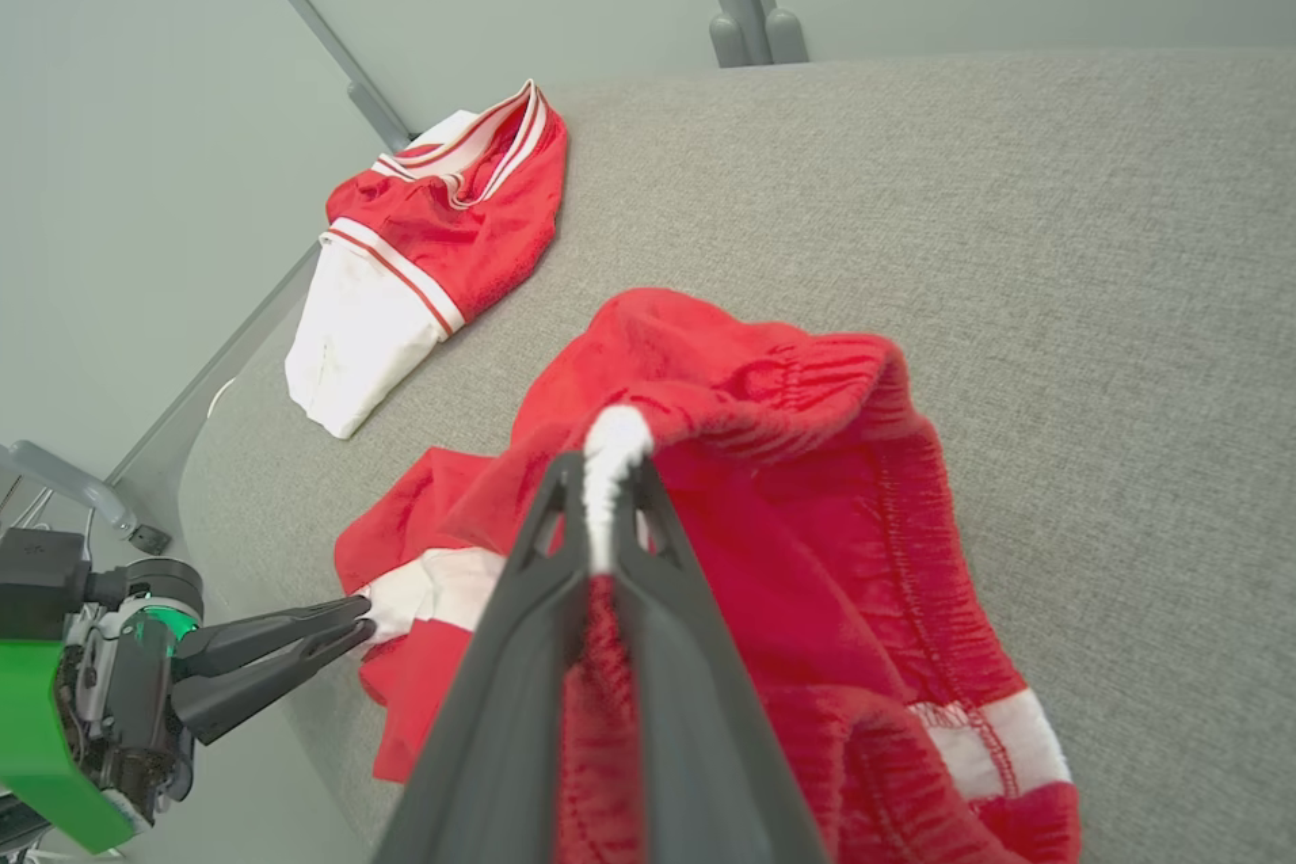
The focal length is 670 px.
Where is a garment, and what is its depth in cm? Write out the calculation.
Pixel: (435, 236)
Opposite edges: (285, 364), (559, 117)
Size in pixels = sqrt((559 - 285)^2 + (364 - 117)^2) = 369 px
True size: about 22.7 cm
Depth = focal length * true size / size in pixels = 670 * 22.7 / 369 = 41.2 cm
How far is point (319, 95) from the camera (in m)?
1.102
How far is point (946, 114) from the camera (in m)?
0.277
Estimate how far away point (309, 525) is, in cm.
34.6
